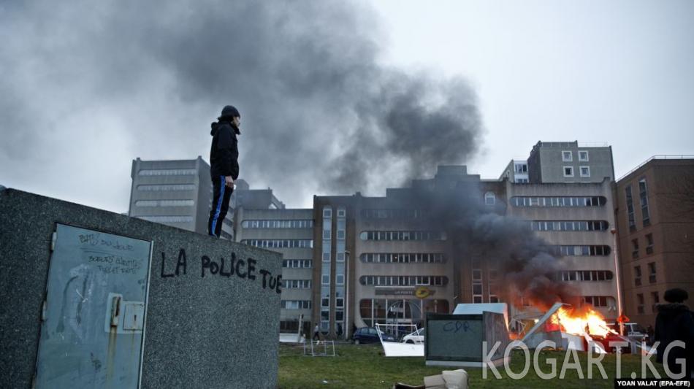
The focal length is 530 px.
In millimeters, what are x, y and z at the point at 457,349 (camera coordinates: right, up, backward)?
(3183, -4453, -15242)

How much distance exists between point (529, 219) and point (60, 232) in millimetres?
54474

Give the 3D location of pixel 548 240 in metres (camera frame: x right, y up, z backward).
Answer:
(20.64, -4.70, -54.16)

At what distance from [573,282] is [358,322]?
73.4ft

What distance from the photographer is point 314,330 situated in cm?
5244

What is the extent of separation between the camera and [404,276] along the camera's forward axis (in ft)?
188

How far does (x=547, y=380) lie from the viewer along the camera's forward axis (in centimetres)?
1188

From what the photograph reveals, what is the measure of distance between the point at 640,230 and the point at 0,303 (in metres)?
59.5

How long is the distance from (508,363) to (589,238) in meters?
43.2

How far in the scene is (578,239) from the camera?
2143 inches

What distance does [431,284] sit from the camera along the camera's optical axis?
185 ft

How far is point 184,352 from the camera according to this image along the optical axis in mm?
6266

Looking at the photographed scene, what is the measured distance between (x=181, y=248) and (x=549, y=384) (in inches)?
333

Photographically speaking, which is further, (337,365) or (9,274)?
(337,365)

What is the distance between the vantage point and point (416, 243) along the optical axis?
188 feet

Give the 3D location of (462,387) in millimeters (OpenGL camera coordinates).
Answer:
(1585, -2649, -7254)

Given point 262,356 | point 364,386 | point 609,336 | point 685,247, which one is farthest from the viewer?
point 685,247

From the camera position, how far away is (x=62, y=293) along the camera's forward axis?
486cm

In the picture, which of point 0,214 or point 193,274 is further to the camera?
point 193,274

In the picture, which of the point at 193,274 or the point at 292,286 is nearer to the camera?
the point at 193,274

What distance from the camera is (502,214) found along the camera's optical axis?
54.5 metres

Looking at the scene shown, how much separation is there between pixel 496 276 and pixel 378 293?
492 inches

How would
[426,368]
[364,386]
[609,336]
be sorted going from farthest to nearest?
[609,336], [426,368], [364,386]
